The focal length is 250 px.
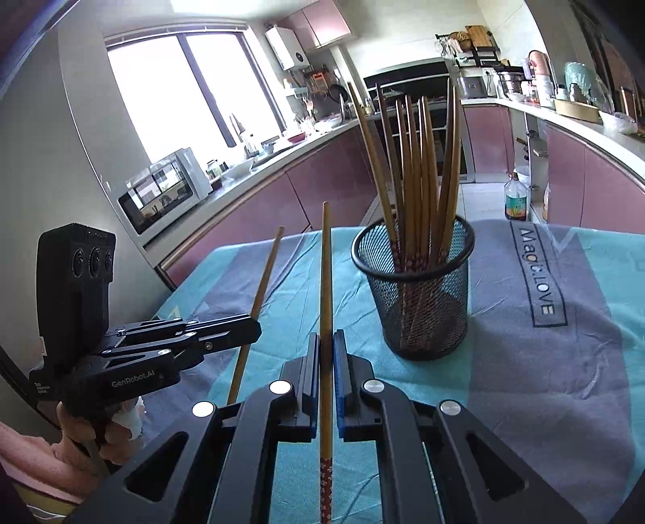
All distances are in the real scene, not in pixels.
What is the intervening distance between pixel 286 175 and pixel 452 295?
106.8 centimetres

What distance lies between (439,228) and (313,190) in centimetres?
118.0

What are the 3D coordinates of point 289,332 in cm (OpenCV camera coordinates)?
(-3.9, 6.1, 27.1)

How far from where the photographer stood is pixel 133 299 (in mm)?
458

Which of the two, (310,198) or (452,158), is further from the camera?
(310,198)

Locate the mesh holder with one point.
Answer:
(423, 306)

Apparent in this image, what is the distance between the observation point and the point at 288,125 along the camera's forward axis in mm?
1969

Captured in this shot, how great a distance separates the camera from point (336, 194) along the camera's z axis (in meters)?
1.476

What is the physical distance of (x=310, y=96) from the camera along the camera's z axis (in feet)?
6.409

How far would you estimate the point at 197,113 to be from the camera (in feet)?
4.080

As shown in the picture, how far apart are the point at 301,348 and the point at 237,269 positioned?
9.93 inches

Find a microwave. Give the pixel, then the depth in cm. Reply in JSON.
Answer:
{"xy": [161, 193], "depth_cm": 72.6}

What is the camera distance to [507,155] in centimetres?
148.2

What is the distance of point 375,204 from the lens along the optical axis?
206.3 centimetres

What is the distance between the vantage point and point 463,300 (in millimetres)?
159

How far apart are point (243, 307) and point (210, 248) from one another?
496 mm

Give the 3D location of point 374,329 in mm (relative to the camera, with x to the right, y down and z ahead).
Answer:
(48, 49, 232)

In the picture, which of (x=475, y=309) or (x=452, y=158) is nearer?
(x=452, y=158)

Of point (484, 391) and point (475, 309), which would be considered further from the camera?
point (475, 309)
